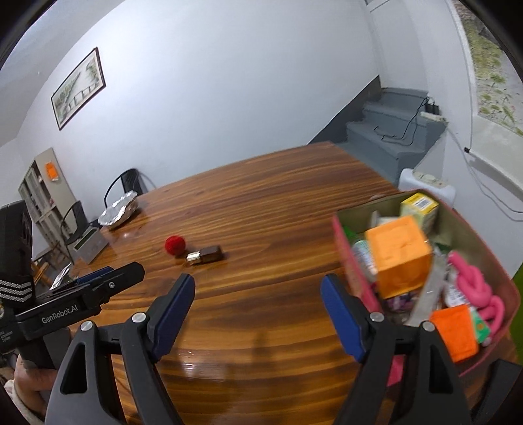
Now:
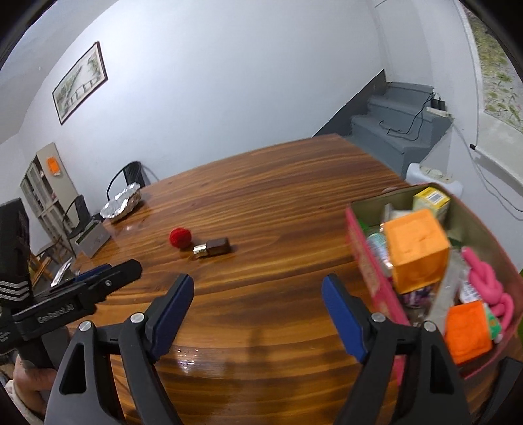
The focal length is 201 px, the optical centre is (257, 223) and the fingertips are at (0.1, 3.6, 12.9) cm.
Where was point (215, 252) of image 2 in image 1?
[208, 259]
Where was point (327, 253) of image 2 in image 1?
[316, 259]
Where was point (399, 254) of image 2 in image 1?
[380, 260]
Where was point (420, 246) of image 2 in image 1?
[401, 252]
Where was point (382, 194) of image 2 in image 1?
[369, 202]
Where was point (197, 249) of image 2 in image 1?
[191, 257]
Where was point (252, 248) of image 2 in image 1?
[244, 255]
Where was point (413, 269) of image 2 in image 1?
[395, 275]
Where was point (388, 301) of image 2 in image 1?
[370, 306]
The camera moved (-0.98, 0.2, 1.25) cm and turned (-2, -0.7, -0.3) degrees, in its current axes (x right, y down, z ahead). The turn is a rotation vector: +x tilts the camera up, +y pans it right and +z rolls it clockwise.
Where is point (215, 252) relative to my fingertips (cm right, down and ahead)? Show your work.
Same point in image 1: (208, 259)
Lens distortion: small
Without the rotation = (208, 259) rotated by (2, 0.7, 0.3) degrees = (211, 251)
Shift in x = 211 - 215 = -4 px, too small to triangulate
Depth: about 31.5 cm
Right of the camera = (x - centre x) * depth / focal length = (215 - 257) * 31.5 / 201 = -6.6 cm
Down from the camera = (y - centre y) * depth / focal length = (252 - 223) * 31.5 / 201 = 4.5 cm
From the fingertips = (right, down, depth) - fingertips = (-6.6, 4.5, 31.5) - (0.1, 3.6, 12.9) = (-6.7, 0.9, 18.6) cm
If I closed now, would that point be between the fingertips? no
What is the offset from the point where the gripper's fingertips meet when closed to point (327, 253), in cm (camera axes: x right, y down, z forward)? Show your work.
Same point in image 1: (316, 259)
Lens distortion: small
Without the rotation = (316, 259) rotated by (2, 0.7, 0.3) degrees = (318, 252)
Shift in x = 318 - 327 = -9 px, too small to triangulate
Depth: about 26.2 cm
Right of the camera: about 9.6 cm
Down from the camera: about 4.1 cm
From the fingertips = (right, down, depth) - fingertips = (9.6, 4.1, 26.2) - (0.1, 3.6, 12.9) = (9.5, 0.5, 13.3) cm
If I closed now, would that point be between the fingertips? no
